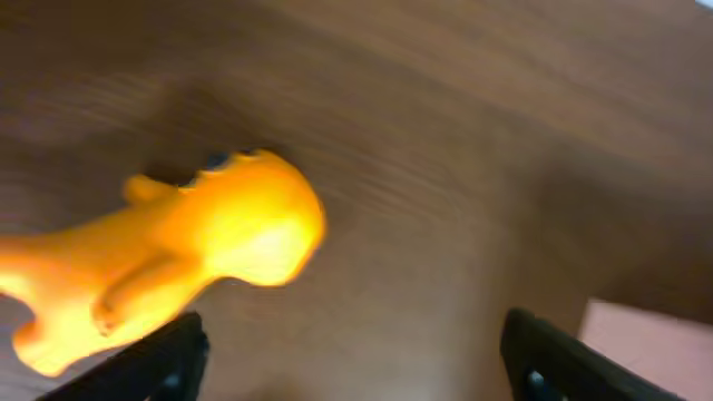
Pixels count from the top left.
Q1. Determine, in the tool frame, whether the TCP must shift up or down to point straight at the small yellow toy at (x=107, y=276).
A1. Move the gripper down.

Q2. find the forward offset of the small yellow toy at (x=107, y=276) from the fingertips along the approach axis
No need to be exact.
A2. Looks like 5 cm.

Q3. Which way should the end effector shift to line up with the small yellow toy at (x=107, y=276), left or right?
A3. Looks like left.

